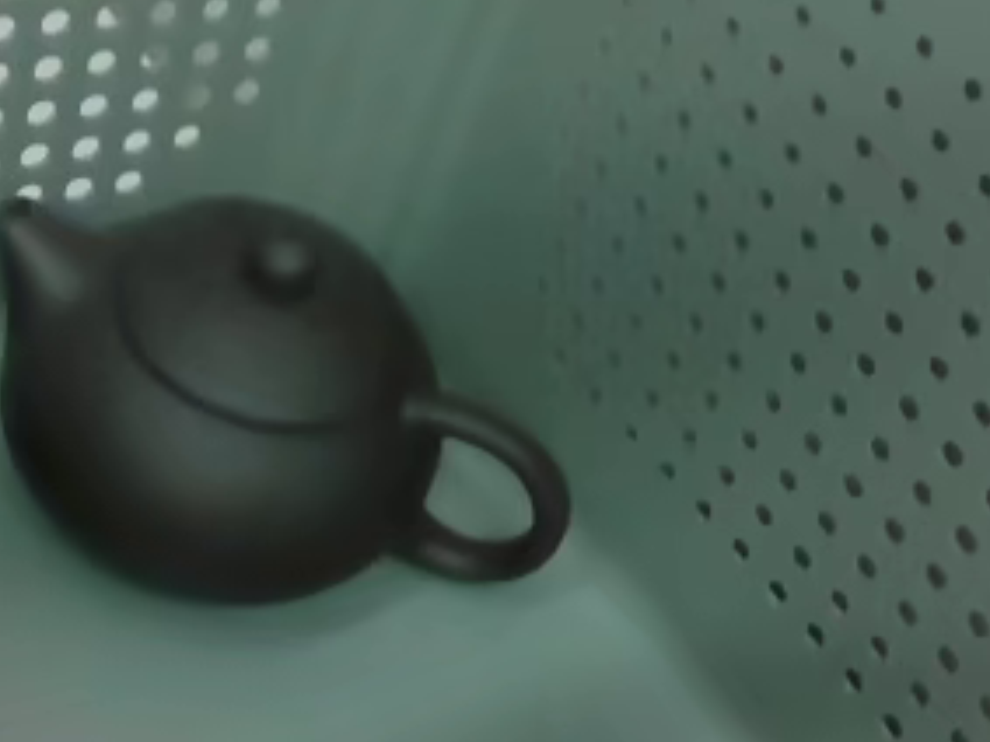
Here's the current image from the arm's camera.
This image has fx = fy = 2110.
Because of the black teapot, which side of the frame is the safe lane, right or left? right
If you stood in front of the camera, facing it, which way, left or right, would you turn your head to look straight at the black teapot? right
In a horizontally flipped, selfie-style version of this photo, is the grey-green storage bin at 956,698 on the left or right? left
